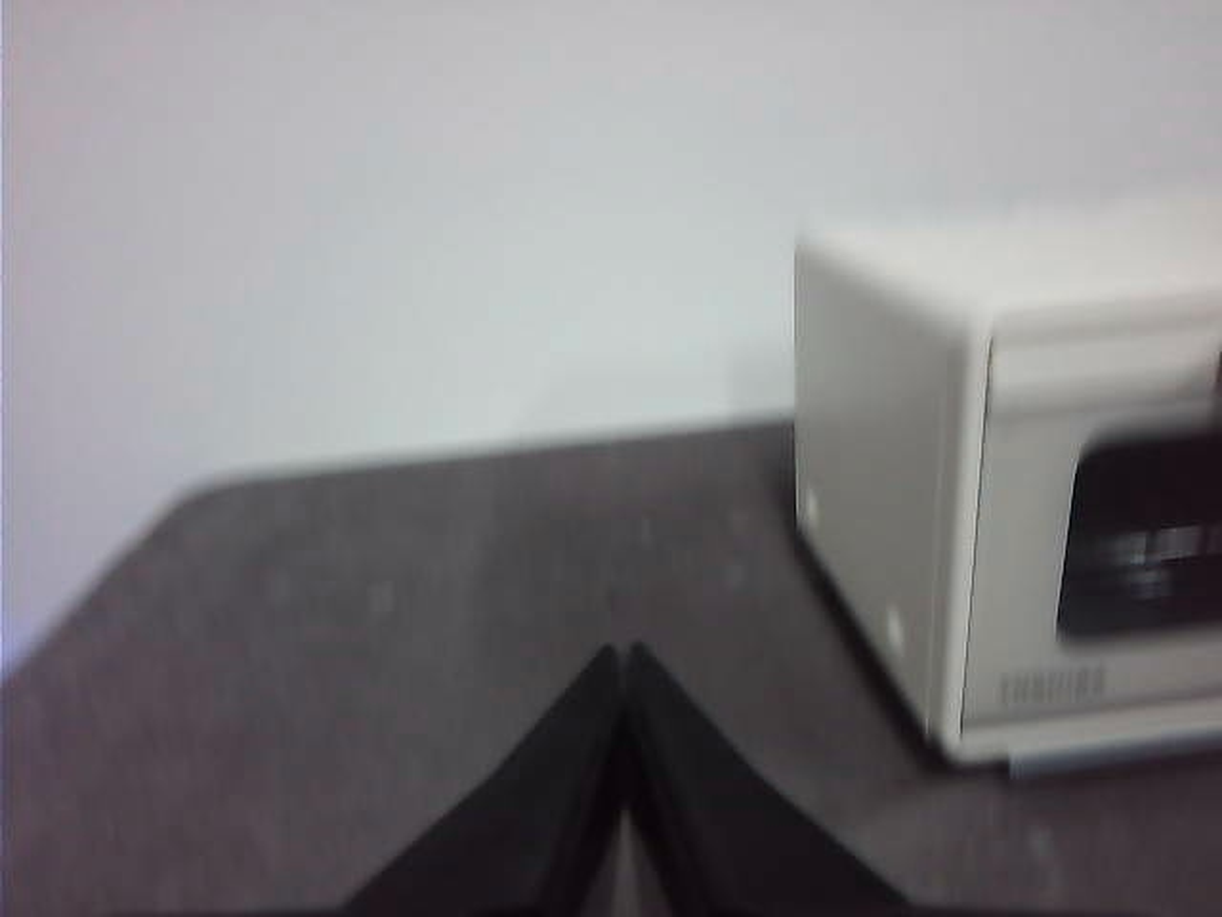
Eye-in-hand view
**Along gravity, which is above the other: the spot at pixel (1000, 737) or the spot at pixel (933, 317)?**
the spot at pixel (933, 317)

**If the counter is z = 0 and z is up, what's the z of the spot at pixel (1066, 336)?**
0.192 m

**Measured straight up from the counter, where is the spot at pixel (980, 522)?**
0.129 m

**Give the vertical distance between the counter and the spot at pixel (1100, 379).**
0.177 m

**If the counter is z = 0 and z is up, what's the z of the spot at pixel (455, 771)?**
0.000 m

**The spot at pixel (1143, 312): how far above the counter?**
0.197 m

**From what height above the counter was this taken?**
0.272 m

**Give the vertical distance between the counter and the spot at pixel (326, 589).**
0.000 m

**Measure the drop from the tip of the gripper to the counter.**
0.197 m

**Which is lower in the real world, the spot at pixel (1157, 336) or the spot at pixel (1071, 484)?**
the spot at pixel (1071, 484)

